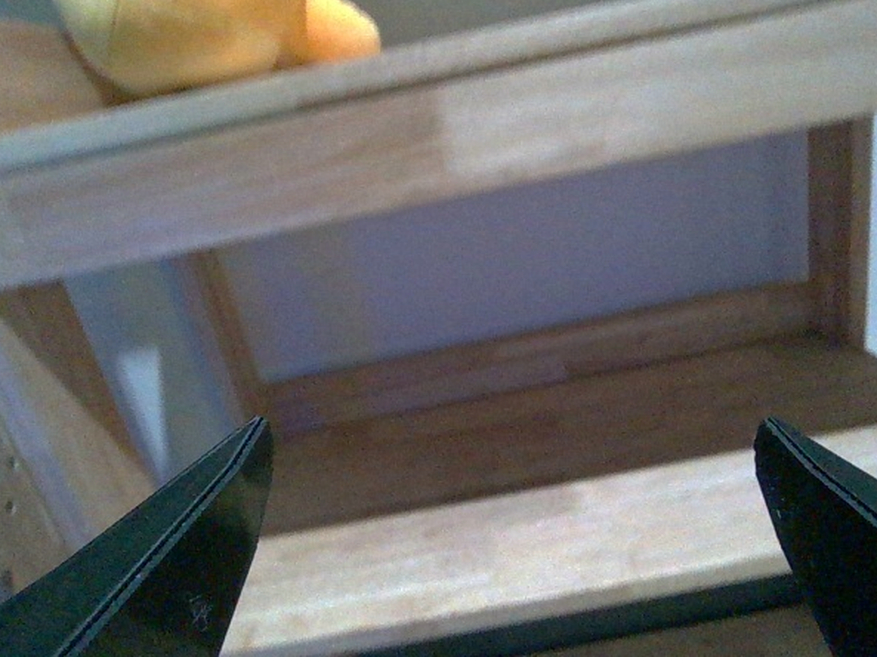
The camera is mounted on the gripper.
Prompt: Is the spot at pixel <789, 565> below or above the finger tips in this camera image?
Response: The spot at pixel <789, 565> appears below the finger tips in the camera image.

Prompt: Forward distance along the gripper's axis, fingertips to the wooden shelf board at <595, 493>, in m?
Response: 0.24 m from the fingertips.

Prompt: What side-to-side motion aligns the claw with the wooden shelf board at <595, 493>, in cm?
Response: 9 cm to the right, approximately.

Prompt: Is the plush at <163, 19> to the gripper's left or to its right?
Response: For the plush at <163, 19>, it's left.

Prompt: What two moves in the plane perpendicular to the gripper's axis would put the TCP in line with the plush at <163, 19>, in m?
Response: Move the gripper 0.16 m to the left and 0.05 m up.

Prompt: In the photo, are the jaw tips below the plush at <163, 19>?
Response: Yes.

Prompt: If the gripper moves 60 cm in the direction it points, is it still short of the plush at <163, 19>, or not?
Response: No

